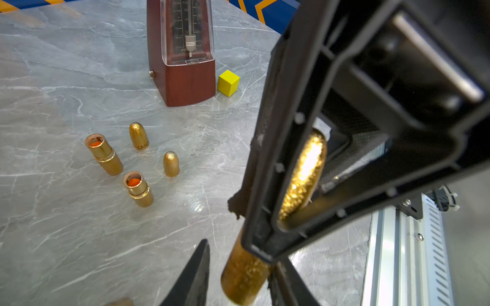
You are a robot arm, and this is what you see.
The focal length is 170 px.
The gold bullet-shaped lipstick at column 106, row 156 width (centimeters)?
2.0 centimeters
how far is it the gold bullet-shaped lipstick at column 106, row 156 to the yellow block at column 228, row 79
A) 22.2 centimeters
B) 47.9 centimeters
A
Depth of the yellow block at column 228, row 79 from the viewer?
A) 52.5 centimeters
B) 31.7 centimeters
B
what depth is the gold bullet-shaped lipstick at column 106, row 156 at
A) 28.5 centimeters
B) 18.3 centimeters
B
